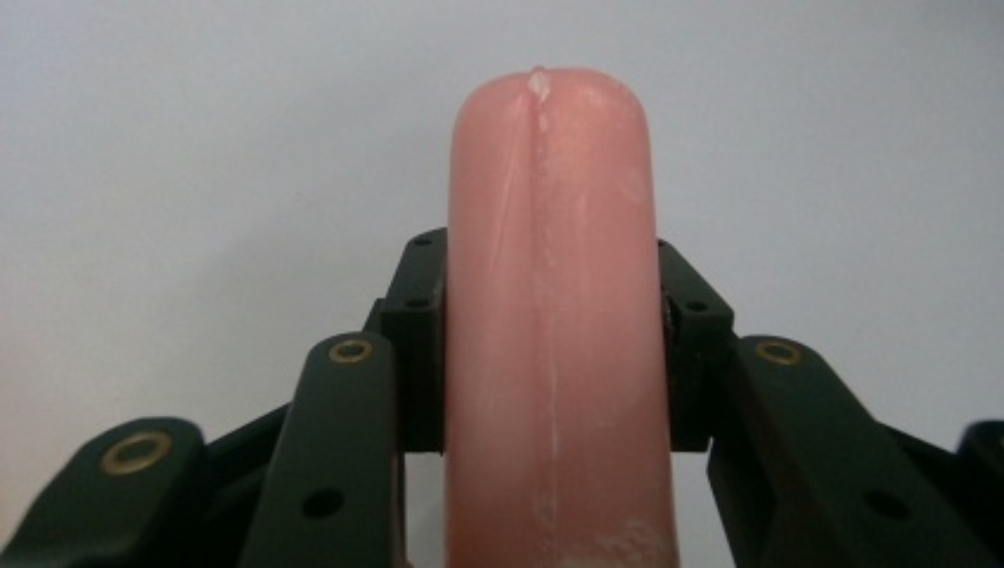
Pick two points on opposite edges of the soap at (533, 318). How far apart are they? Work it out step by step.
True size ≈ 3.3 cm
Edges: (446, 318), (659, 318)
Size in the image = 659 - 446 = 213 px
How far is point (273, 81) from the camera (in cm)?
18.7
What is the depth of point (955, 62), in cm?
21.3
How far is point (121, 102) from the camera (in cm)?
17.9
